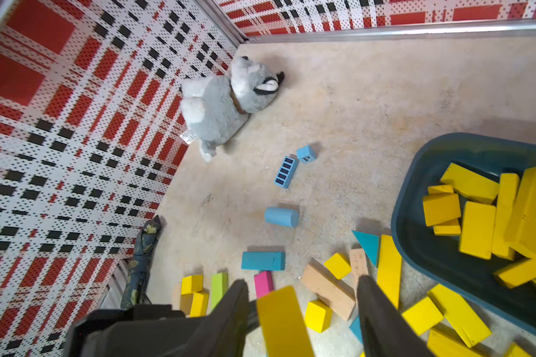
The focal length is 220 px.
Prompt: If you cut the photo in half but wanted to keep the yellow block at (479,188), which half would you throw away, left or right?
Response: left

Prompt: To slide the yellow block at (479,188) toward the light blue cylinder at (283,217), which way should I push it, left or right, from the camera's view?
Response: left

